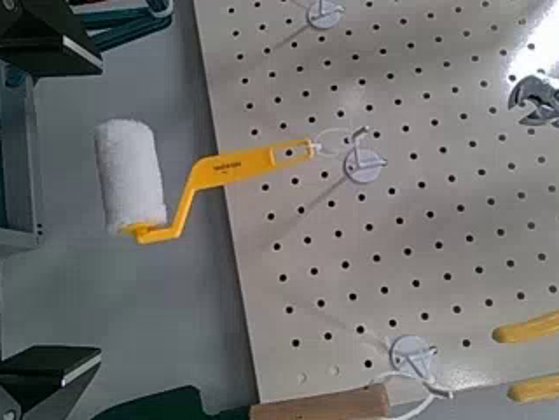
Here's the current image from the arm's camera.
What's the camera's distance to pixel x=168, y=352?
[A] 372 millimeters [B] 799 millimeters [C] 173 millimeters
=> A
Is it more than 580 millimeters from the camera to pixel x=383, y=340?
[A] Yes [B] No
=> B
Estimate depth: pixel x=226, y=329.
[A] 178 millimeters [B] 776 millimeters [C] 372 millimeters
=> C
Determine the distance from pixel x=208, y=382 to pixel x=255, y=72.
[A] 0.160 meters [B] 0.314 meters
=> B
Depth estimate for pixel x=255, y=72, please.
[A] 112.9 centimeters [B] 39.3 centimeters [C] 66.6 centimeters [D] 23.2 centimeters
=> B
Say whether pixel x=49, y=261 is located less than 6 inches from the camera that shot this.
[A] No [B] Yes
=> A
